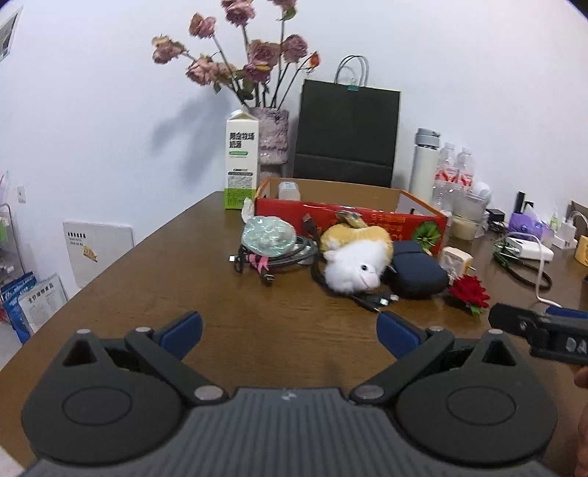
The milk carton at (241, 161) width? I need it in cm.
Close to 7.2 cm.

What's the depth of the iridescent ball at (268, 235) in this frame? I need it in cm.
Maybe 31.6 cm.

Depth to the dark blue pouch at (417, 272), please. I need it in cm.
About 30.4 cm.

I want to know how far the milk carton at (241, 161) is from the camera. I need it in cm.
55.5 cm.

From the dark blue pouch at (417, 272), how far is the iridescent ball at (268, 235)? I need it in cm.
It's about 18.2 cm.

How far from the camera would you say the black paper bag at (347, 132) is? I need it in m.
0.625 m, roughly.

